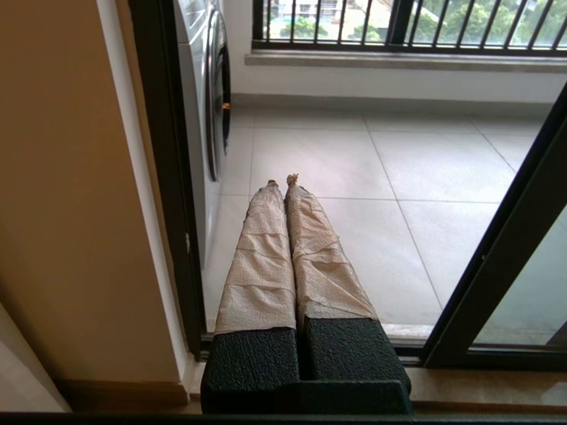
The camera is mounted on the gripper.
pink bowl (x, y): Not visible
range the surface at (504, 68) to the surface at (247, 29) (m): 1.3
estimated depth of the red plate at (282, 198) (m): No red plate in view
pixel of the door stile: (531, 206)
